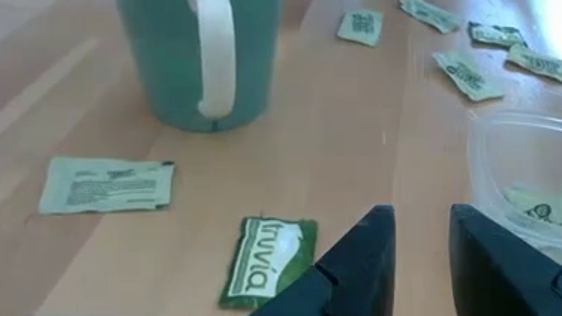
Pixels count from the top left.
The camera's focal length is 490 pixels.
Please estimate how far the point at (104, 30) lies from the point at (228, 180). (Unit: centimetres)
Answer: approx 18.3 cm
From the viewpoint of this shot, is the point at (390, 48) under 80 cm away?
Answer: Yes.
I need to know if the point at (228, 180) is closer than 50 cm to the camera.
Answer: Yes.
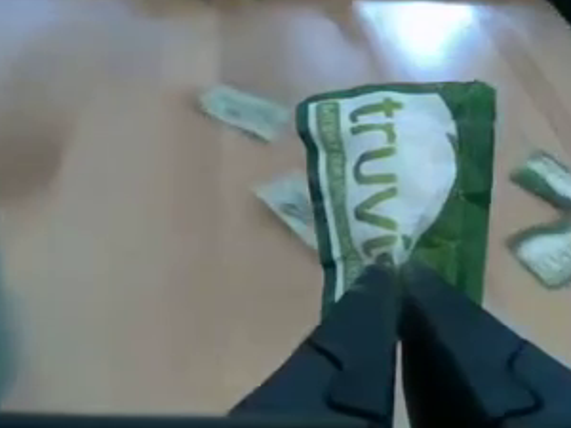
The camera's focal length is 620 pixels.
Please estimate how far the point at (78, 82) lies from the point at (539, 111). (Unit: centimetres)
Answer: approx 33.2 cm
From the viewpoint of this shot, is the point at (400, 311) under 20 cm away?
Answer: Yes.
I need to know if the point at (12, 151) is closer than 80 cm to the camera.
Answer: Yes.
